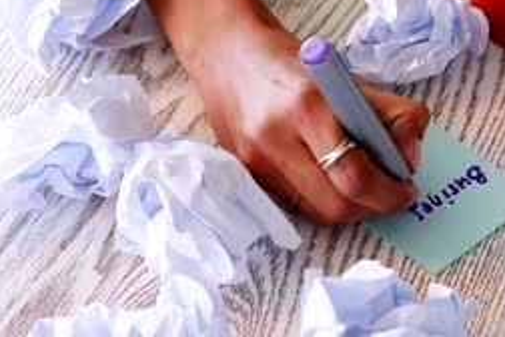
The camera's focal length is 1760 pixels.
* **width across the blue sticky note:** 6.7 cm
* **the crumpled paper ball at (55, 149) depth estimate:** 93.6 cm
* **the blue sticky note distance from viewpoint:** 93.2 cm
